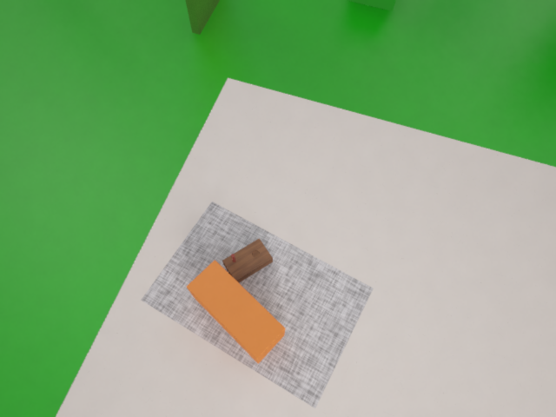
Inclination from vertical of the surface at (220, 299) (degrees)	90
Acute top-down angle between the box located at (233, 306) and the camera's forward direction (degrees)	48
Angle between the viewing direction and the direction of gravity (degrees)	26
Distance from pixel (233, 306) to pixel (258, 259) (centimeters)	12
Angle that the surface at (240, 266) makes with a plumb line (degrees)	89
